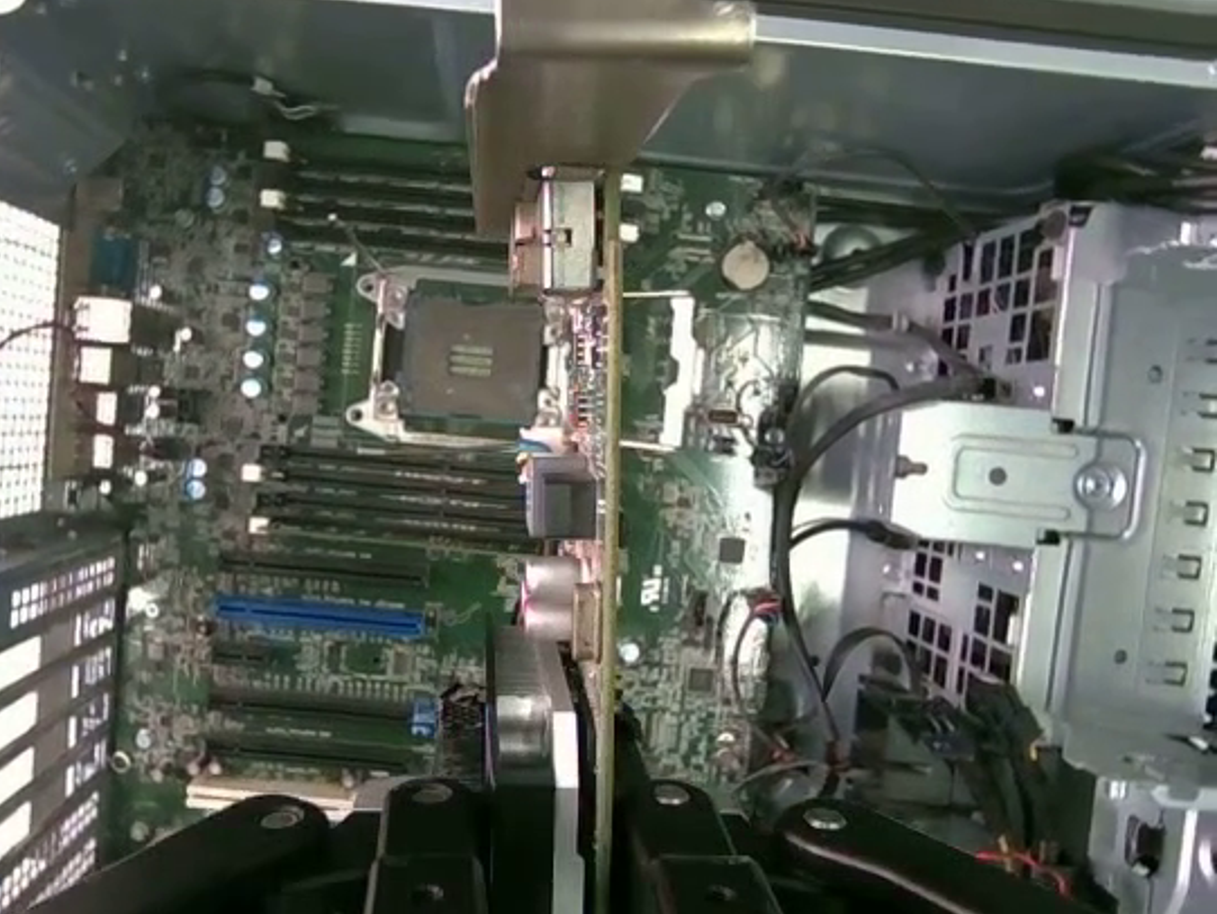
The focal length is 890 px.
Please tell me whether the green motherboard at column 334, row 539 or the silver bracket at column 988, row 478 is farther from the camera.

The green motherboard.

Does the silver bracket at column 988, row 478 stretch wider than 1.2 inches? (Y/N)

Y.

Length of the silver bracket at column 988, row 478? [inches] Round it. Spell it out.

Three inches.

